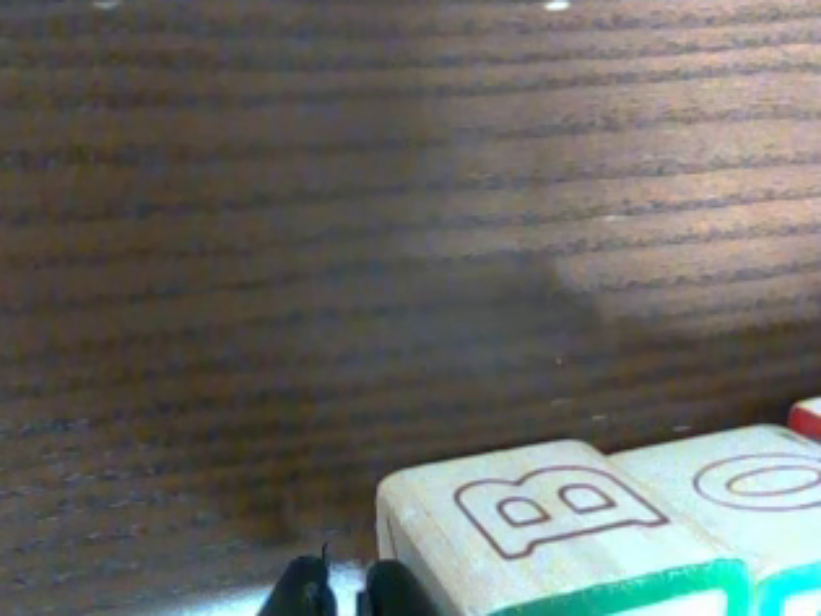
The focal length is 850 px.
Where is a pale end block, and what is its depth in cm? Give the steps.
Pixel: (588, 593)
Edges: (437, 606), (746, 606)
Size in the image = 746 - 437 = 309 px
True size ~ 3.1 cm
Depth = focal length * true size / size in the image = 850 * 3.1 / 309 = 8.5 cm
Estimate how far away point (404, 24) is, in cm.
9.4
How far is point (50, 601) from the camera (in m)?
0.10
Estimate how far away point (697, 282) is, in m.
0.11
